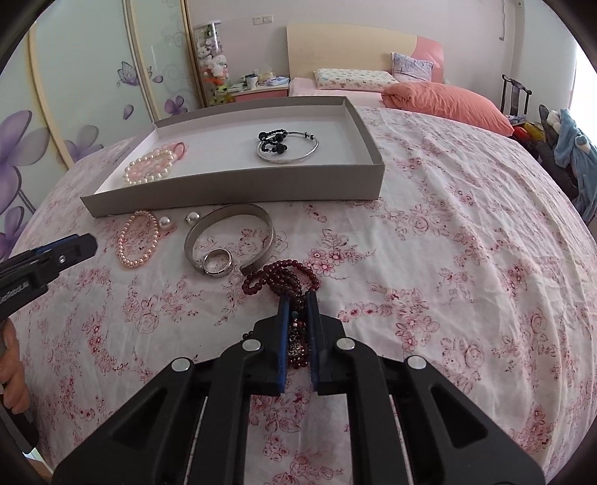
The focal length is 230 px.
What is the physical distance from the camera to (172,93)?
1337 millimetres

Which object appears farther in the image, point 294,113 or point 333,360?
point 294,113

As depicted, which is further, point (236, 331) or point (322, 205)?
point (322, 205)

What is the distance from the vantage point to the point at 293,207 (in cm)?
18.5

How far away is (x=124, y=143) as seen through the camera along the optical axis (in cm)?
37.3

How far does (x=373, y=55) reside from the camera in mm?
1474

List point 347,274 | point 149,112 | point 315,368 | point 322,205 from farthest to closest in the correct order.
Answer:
point 149,112 > point 322,205 > point 347,274 > point 315,368

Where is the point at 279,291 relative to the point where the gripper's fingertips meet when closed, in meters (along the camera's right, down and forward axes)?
(-0.012, -0.008, 0.003)

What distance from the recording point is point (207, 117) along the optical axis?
1.031 ft

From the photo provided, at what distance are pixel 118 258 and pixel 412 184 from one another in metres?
0.285

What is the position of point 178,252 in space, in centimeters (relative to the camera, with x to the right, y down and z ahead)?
(-9.3, 0.8, 16.2)

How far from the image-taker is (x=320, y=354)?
0.237ft

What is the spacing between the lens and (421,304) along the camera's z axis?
0.124 metres

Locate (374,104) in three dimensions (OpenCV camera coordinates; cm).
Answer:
(48.2, -86.7, 120.8)

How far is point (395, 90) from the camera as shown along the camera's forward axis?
1.008m

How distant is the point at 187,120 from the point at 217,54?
1865 mm

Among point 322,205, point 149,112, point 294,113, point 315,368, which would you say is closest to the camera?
point 315,368

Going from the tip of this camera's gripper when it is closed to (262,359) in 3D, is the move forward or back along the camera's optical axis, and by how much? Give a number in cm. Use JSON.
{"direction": "back", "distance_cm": 5.9}

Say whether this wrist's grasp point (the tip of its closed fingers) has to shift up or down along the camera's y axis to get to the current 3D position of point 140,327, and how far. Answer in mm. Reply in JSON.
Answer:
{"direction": "down", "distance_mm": 21}

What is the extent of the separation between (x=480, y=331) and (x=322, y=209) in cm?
14.9

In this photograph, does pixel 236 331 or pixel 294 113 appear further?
pixel 294 113

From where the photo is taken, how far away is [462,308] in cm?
11.7

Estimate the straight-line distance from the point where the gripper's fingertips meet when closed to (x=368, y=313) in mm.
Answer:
40

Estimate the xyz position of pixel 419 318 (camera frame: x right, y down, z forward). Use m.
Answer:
(0.072, 0.045, 0.119)

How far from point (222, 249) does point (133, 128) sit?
1.488 metres

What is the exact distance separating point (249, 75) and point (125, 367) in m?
2.213
